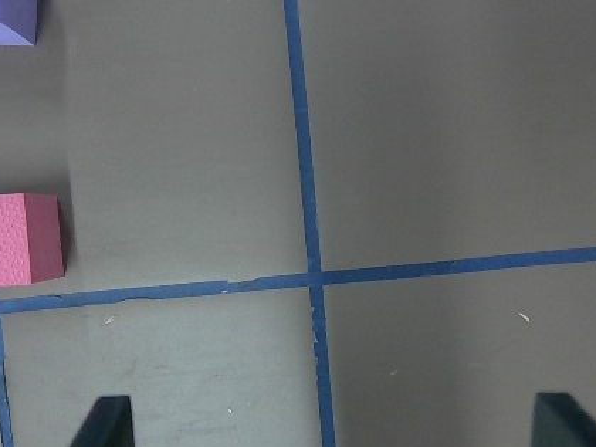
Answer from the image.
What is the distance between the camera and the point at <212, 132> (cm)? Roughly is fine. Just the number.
48
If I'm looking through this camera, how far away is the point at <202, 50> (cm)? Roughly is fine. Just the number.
48
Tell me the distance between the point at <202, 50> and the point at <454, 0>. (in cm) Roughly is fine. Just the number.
18
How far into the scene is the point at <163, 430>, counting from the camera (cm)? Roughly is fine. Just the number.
49
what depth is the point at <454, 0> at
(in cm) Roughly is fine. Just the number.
47
